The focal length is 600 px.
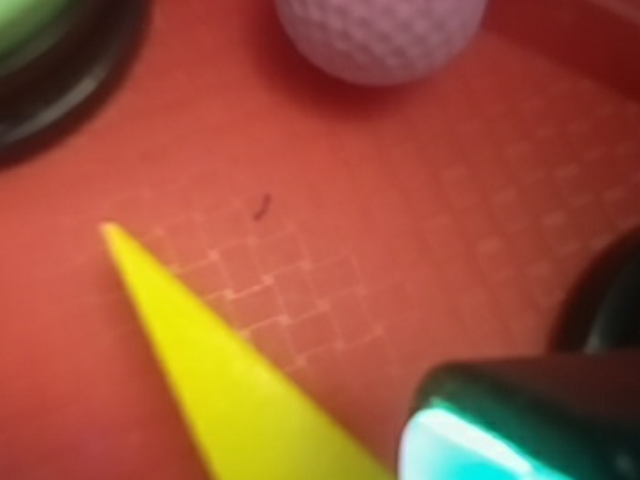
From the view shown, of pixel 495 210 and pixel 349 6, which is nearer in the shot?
pixel 349 6

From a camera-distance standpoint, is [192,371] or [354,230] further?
[354,230]

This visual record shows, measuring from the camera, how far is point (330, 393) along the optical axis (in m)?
0.115

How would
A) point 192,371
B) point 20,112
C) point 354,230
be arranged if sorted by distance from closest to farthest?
point 192,371, point 20,112, point 354,230

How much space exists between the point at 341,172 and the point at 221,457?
66mm

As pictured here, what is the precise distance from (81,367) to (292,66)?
0.246 ft

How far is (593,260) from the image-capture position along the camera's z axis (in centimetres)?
13.4

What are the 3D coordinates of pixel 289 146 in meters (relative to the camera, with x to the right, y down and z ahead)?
(-0.006, -0.019, 0.124)

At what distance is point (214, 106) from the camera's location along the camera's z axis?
12.2 centimetres

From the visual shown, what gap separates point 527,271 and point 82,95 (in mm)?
94

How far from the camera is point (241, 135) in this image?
12.2 cm

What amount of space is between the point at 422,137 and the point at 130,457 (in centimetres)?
8.6

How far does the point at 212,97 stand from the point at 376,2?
0.040 meters

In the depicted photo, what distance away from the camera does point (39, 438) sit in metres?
0.100

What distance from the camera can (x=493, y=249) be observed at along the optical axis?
0.130 m

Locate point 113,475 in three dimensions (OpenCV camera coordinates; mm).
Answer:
(-36, 42, 102)

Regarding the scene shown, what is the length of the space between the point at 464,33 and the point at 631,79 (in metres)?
0.057

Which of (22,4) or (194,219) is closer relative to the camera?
(22,4)

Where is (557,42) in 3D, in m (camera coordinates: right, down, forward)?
(0.052, -0.043, 0.142)

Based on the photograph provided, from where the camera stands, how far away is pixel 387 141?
0.130 metres

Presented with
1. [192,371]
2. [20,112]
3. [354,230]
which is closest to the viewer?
[192,371]

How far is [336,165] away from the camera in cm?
12.6

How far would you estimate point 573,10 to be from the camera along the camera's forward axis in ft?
0.450
